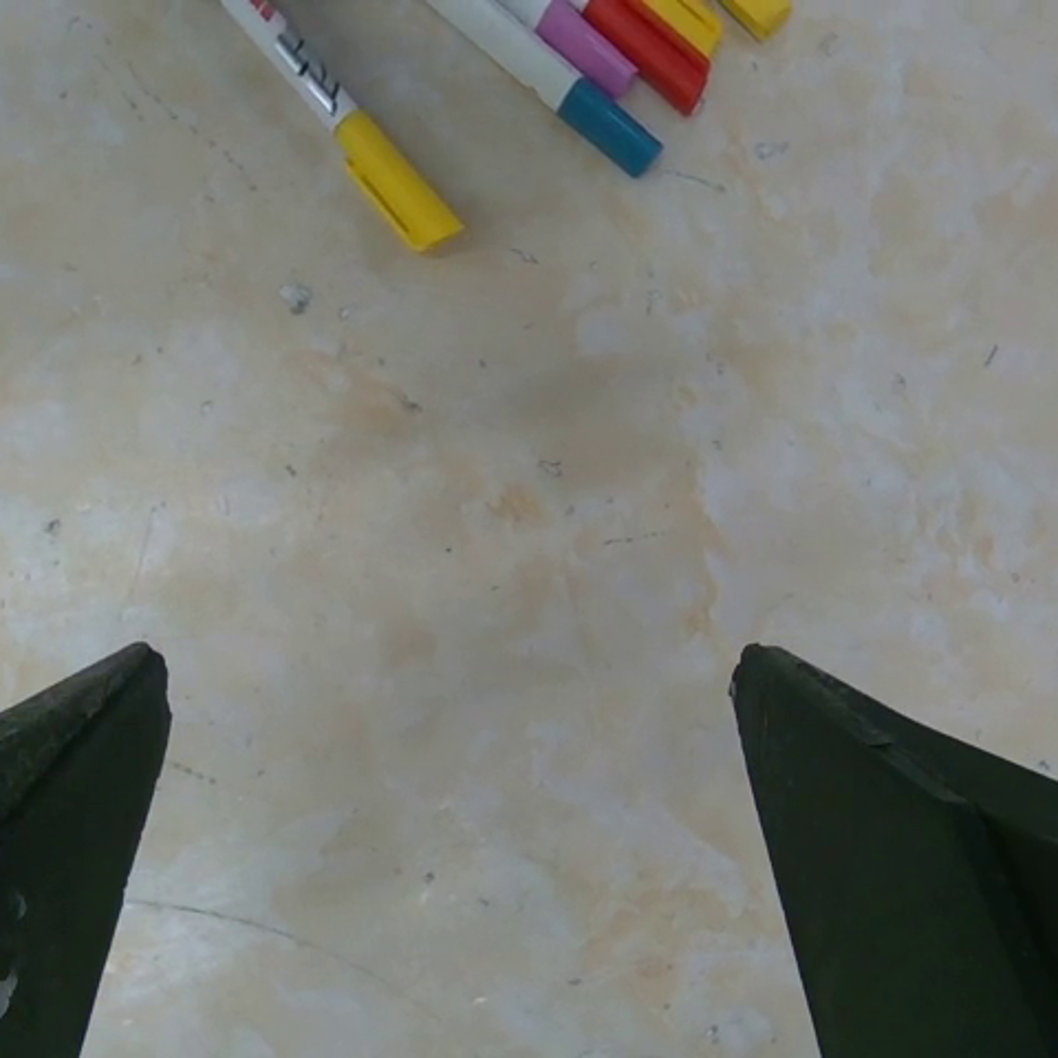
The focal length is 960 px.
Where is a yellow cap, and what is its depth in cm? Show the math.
Position in the image: (408, 199)
Edges: (342, 124), (442, 242)
Apparent size = sqrt((442 - 342)^2 + (242 - 124)^2) = 155 px
Physical size ≈ 4.0 cm
Distance from the camera = focal length * physical size / apparent size = 960 * 4.0 / 155 = 24.8 cm
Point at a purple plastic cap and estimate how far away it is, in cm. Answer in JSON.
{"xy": [616, 82], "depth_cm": 26.8}
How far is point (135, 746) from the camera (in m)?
0.134
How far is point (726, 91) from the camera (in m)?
0.279
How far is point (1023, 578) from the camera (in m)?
0.284
